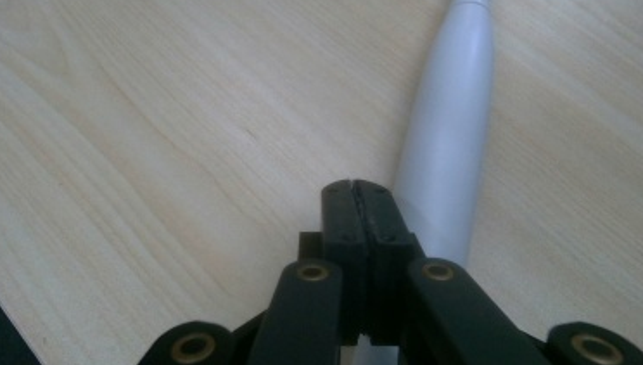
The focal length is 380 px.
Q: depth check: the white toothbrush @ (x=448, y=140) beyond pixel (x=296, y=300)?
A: yes
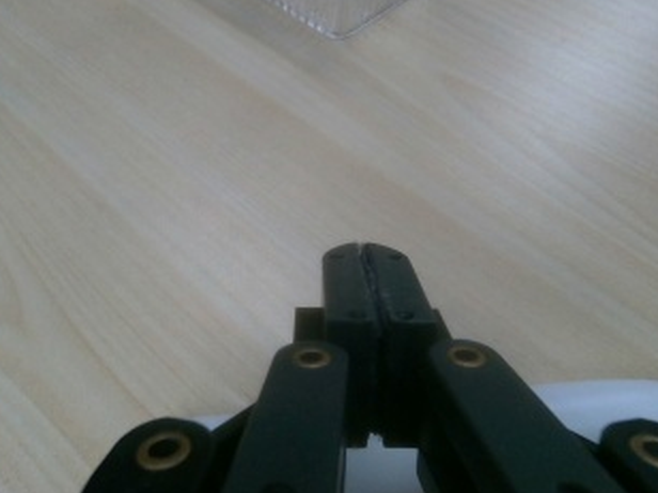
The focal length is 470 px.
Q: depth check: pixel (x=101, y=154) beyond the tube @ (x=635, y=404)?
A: yes
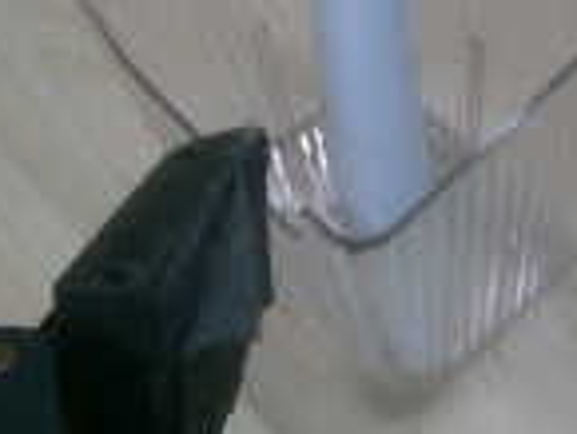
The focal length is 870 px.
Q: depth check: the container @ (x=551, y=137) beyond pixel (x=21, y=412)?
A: yes
